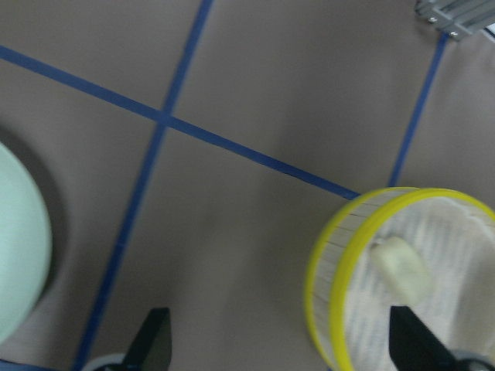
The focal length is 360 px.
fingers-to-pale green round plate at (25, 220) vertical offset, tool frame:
1.8 centimeters up
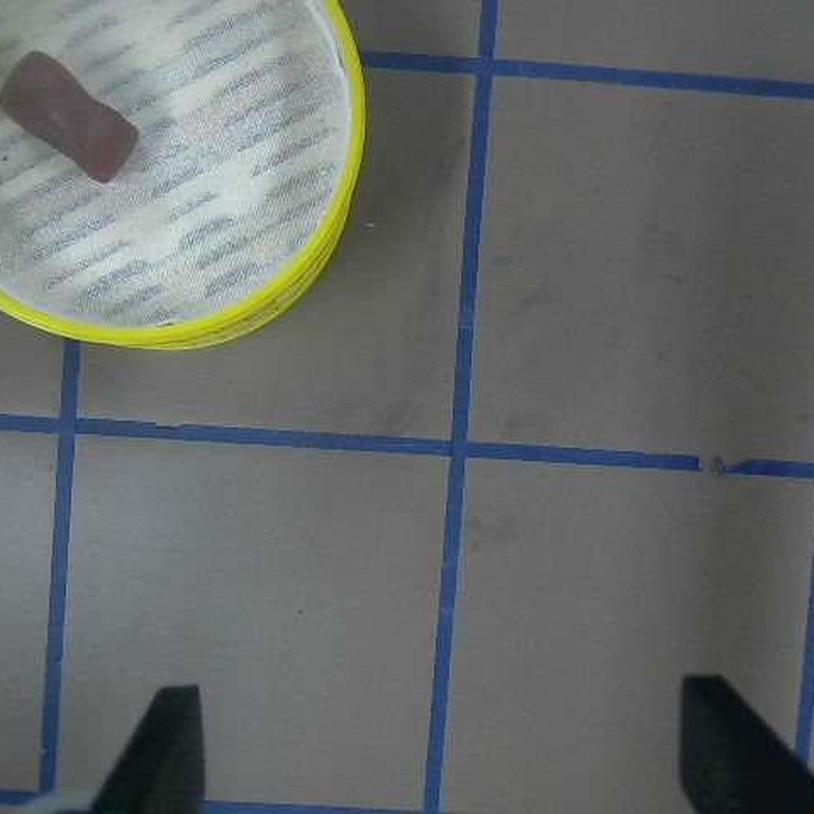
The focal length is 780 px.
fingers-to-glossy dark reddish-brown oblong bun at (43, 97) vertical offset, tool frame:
18.3 centimeters up
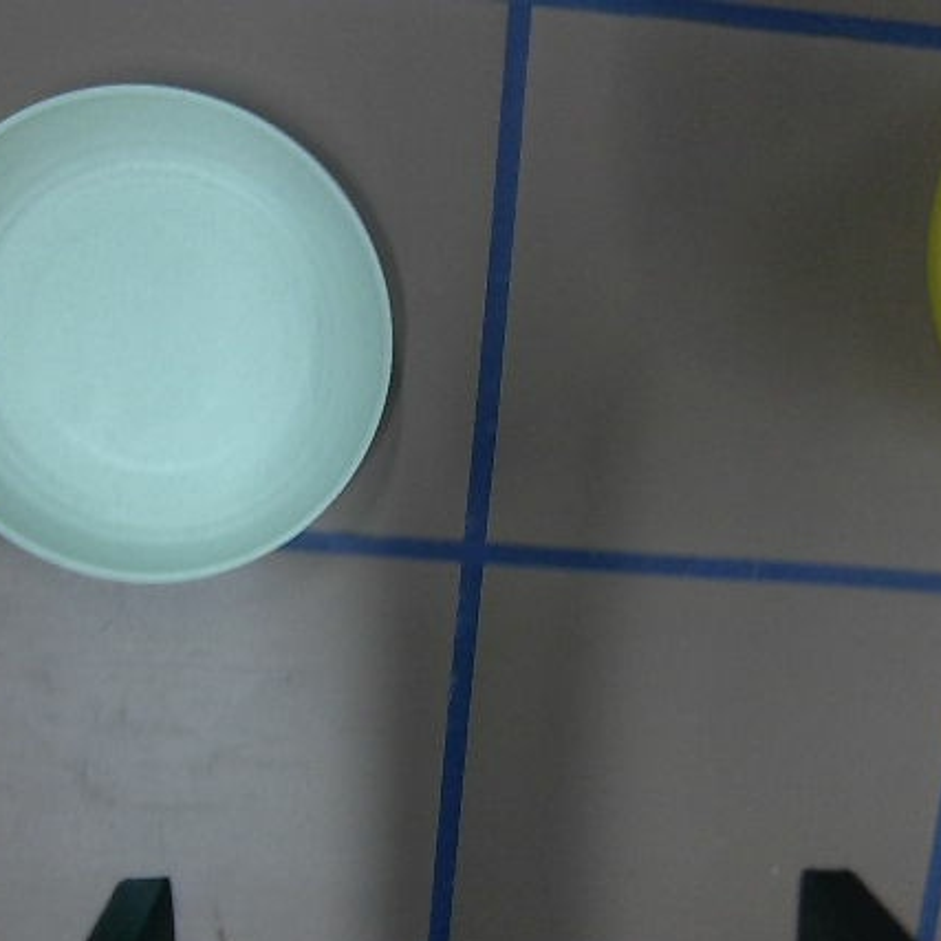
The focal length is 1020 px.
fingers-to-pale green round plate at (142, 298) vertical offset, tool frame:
12.7 centimeters up
